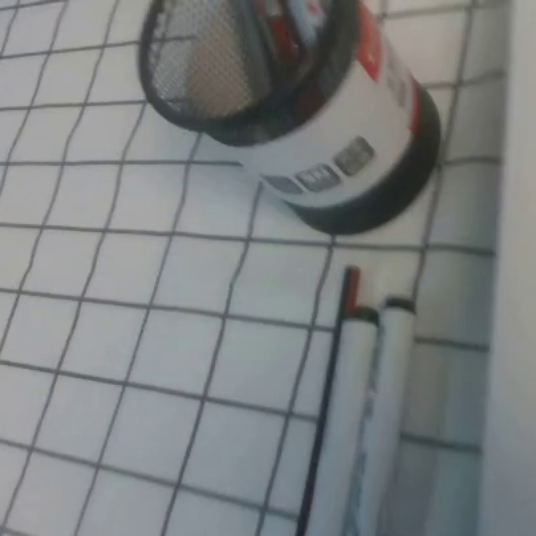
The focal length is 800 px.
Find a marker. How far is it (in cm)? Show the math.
Position in the image: (385, 407)
Endpoints: (356, 465), (391, 470)
Size in pixels = sqrt((391 - 356)^2 + (470 - 465)^2) = 35 px
True size ≈ 1.4 cm
Depth = focal length * true size / size in pixels = 800 * 1.4 / 35 = 32.0 cm
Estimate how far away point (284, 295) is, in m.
0.369
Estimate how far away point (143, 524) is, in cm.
35.9
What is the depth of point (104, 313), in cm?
41.4
